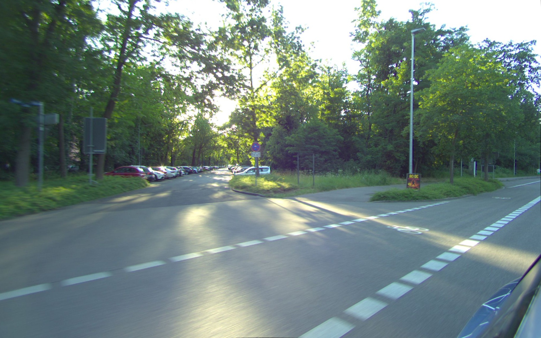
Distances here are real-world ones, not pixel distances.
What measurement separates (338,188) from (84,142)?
1567cm

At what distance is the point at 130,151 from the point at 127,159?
111cm

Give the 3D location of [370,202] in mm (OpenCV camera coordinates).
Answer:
(4823, 1623, 12973)

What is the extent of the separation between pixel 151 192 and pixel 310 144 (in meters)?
16.5

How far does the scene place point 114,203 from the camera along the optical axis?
11.9 m

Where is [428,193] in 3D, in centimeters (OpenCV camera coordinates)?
(798, 130, 1380)

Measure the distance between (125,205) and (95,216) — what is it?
2507 mm

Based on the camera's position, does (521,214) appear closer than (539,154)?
Yes

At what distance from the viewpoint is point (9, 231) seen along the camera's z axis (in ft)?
22.2

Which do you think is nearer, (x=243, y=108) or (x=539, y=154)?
(x=243, y=108)

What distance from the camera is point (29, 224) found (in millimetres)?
7564

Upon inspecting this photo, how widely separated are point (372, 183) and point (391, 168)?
8705mm

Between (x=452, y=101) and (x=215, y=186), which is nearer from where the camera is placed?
(x=452, y=101)

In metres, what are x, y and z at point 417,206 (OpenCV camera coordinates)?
(5.96, 1.57, 11.09)

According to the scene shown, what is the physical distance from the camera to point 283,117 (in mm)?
35031

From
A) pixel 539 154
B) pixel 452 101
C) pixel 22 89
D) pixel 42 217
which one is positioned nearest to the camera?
pixel 42 217

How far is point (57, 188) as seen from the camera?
12.4 meters

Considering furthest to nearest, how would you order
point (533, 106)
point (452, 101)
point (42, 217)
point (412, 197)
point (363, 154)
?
point (363, 154)
point (533, 106)
point (452, 101)
point (412, 197)
point (42, 217)

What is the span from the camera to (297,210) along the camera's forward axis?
33.2ft

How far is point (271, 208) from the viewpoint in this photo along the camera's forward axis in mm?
10686

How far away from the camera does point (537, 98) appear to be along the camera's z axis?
62.8 ft

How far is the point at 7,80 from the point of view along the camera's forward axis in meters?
11.4

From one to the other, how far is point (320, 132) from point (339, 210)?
20.3 m
